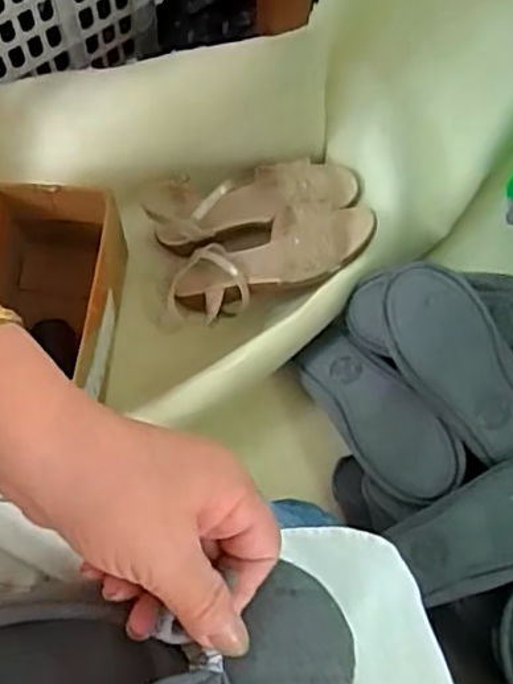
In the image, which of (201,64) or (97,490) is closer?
(97,490)

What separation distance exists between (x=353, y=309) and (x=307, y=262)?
73 mm

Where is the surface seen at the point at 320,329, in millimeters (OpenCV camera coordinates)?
(71, -15, 839)

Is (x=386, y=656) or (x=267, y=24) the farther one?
(x=267, y=24)

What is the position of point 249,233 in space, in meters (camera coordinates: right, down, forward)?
(-0.009, -0.132, 0.897)

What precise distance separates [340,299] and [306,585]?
0.527 meters

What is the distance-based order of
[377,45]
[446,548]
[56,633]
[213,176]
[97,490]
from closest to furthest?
[97,490] < [56,633] < [446,548] < [213,176] < [377,45]

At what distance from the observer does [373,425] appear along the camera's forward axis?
79.9cm

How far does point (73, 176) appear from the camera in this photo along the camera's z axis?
2.825 feet

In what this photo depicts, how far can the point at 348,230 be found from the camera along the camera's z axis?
826 mm

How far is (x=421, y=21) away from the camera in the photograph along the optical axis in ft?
3.467

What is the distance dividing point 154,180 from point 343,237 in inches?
9.39

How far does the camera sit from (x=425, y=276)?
744mm

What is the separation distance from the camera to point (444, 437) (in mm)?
774

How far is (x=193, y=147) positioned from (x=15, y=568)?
64.4 centimetres

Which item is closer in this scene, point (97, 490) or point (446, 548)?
point (97, 490)

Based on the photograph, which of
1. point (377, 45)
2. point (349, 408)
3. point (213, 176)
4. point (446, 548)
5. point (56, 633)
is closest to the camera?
point (56, 633)

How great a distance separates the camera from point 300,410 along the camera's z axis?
0.867m

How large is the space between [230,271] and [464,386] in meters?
0.286

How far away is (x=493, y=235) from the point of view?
910mm

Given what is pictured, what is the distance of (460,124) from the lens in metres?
1.139

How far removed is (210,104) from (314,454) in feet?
1.389

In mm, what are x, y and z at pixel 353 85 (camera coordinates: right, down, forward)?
(128, -340, 984)
